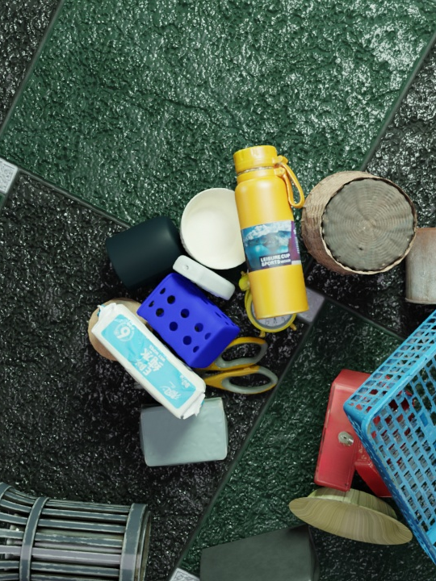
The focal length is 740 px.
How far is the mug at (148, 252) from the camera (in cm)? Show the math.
Endpoints: (112, 266), (179, 237)
Real span ≈ 10.7 cm
Span in the image = √((179 - 112)² + (266 - 237)²) = 73 px
Distance = focal length · real span / span in the image = 740 · 10.7 / 73 = 108.5 cm
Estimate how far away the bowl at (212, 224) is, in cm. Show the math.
Endpoints: (215, 187), (215, 270)
Real span ≈ 11.9 cm
Span in the image = 270 - 187 = 83 px
Distance = focal length · real span / span in the image = 740 · 11.9 / 83 = 106.1 cm
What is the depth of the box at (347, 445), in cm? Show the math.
Endpoints: (364, 372), (345, 491)
Real span ≈ 17.6 cm
Span in the image = √((364 - 345)² + (491 - 372)²) = 121 px
Distance = focal length · real span / span in the image = 740 · 17.6 / 121 = 107.6 cm
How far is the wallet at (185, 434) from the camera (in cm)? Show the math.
Endpoints: (139, 430), (227, 430)
Real span ≈ 13.4 cm
Span in the image = 227 - 139 = 88 px
Distance = focal length · real span / span in the image = 740 · 13.4 / 88 = 112.7 cm
